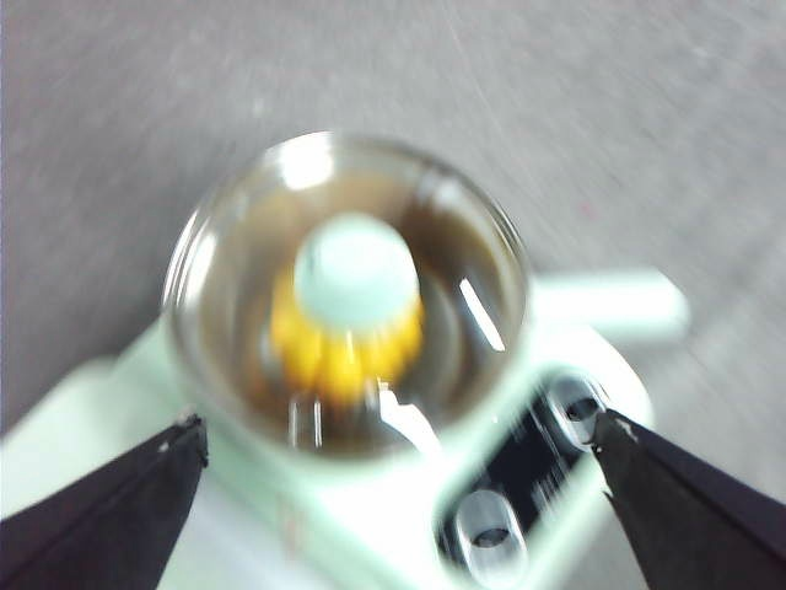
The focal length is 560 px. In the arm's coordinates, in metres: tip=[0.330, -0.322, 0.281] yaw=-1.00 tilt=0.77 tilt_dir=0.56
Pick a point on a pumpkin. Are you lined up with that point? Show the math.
Pumpkin: at (338, 357)
Going straight down, the gripper lands at: (400, 494)
Error right in the image ≈ -0.027 m
Error up in the image ≈ 0.049 m
Image right, in the arm's axes = (cos(yaw), sin(yaw)) = (cos(-1.00), sin(-1.00)) = (0.540, -0.841)
Image up, in the arm's axes = (-sin(yaw), cos(yaw)) = (0.841, 0.540)
Move = error right × image right + error up × image up = -0.027 × (0.540, -0.841) + 0.049 × (0.841, 0.540) = (0.027, 0.049) m
New position = tip + move = (0.330, -0.322) + (0.027, 0.049) = (0.357, -0.273) m
Length of the move = √(0.027² + 0.049²) = 0.056 m
Lined up (within 0.02 m)? 0.056 ≥ 0.02, so no
